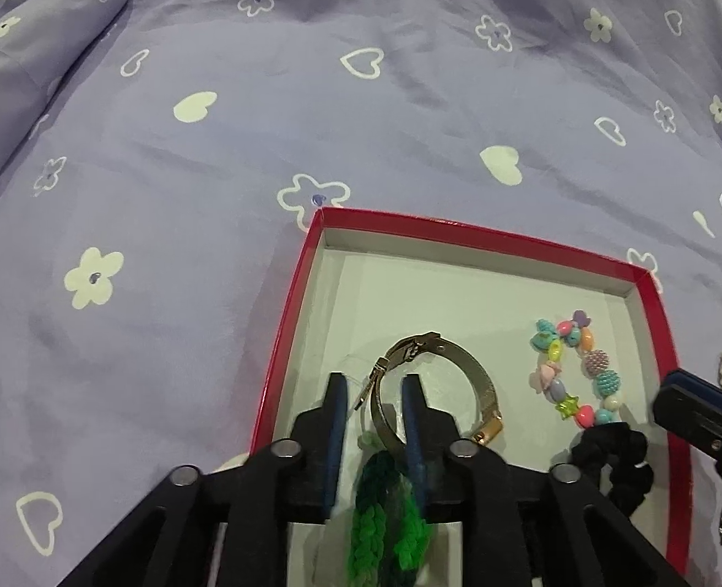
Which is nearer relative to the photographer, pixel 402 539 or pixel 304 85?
pixel 402 539

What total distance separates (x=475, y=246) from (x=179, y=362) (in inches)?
6.29

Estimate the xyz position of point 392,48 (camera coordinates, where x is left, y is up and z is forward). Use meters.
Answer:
(-0.025, 0.210, 0.236)

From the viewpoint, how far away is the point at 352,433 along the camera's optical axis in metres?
0.135

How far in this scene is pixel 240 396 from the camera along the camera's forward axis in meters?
0.137

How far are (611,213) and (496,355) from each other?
0.171m

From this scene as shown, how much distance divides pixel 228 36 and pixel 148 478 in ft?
1.156

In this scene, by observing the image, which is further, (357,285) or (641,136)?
(641,136)

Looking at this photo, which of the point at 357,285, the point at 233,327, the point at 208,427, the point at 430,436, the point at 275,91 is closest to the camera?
the point at 430,436

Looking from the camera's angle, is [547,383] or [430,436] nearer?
[430,436]

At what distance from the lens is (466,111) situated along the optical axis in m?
0.233

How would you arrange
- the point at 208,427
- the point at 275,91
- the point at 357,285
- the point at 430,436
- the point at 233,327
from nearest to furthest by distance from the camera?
the point at 430,436 → the point at 208,427 → the point at 233,327 → the point at 357,285 → the point at 275,91

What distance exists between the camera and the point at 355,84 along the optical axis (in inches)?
9.20

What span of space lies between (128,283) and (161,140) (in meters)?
0.117

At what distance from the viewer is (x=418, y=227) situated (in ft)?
0.558

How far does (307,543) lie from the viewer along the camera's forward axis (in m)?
0.109

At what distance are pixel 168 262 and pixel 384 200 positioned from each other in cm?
12.9

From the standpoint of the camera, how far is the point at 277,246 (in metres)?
0.173

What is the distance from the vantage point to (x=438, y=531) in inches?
4.48

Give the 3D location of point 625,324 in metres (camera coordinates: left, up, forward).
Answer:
(-0.169, -0.019, 0.169)

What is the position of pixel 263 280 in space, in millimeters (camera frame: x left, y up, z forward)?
(48, 7, 164)

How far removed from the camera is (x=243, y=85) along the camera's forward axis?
22.6 centimetres

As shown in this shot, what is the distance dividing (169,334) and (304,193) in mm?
108
